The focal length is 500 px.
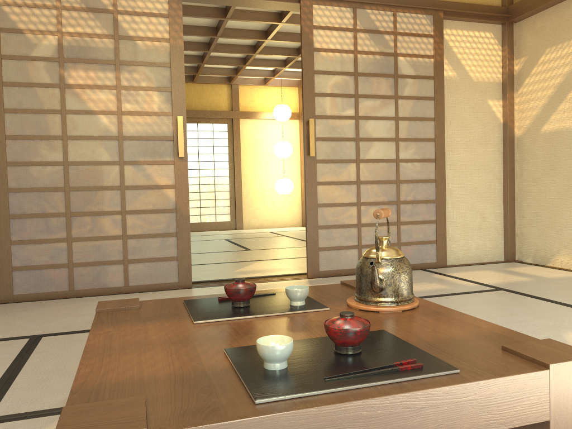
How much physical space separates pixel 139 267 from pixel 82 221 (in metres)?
0.52

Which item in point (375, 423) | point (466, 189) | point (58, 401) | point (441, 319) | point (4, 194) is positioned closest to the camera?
point (375, 423)

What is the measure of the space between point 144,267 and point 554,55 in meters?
3.81

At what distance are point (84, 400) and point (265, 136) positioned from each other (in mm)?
9437

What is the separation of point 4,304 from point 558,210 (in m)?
4.38

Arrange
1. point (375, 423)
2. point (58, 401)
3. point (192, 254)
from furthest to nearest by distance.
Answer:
1. point (192, 254)
2. point (58, 401)
3. point (375, 423)

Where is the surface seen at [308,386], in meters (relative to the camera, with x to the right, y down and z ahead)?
(0.04, 0.30, 0.88)

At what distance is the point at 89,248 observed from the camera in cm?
356

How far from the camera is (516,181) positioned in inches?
184

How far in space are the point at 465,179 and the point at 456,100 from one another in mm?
726

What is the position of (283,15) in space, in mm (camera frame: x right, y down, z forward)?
(-32, -2519, 6284)

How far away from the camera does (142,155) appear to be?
3.64m

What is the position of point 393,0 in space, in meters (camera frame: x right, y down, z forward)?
(0.92, -1.83, 4.24)

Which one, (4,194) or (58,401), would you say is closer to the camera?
(58,401)

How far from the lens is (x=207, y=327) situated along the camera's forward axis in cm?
132

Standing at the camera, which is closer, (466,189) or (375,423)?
(375,423)

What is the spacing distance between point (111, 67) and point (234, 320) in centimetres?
280

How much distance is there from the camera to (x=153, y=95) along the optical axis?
3.66m

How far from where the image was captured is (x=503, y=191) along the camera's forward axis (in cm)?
472

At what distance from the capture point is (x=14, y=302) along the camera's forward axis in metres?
3.39

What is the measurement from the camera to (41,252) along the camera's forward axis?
136 inches

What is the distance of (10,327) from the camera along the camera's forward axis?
2.72m

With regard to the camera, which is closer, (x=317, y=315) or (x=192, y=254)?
(x=317, y=315)
